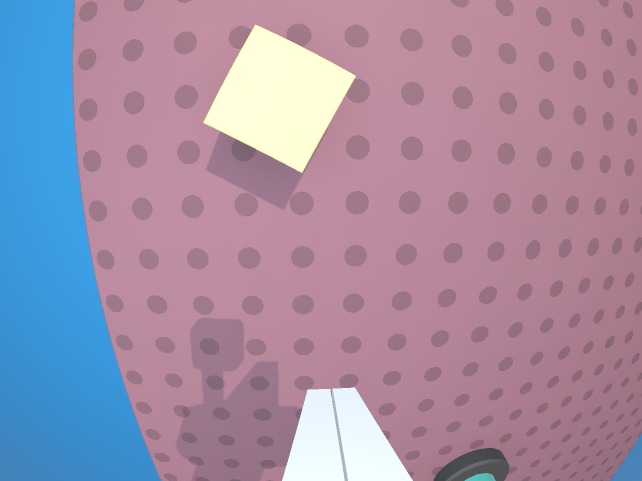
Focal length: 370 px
what's the real distance the cube at pixel (279,98) to pixel (629,119)
No need to be exact. -> Looks like 31 cm.
what's the real distance pixel (353,57) to pixel (243,302)
No need to be exact. -> Looks like 18 cm.
what's the real distance pixel (75,439) to pixel (264,312)
No need to be exact. -> Looks like 166 cm.
what's the real distance pixel (20,468) to pixel (190,375)
No need to be exact. -> Looks like 224 cm.
Along the viewing direction, how far away is pixel (190,375)? No need to be exact. -> The depth is 28 cm.
Which one is closer to the lens, the cube at pixel (279,98) or pixel (243,302), in this image? -> Going with the cube at pixel (279,98).
What depth would a depth sensor at the camera report for pixel (20,468)? No need to be exact. -> Approximately 132 cm.
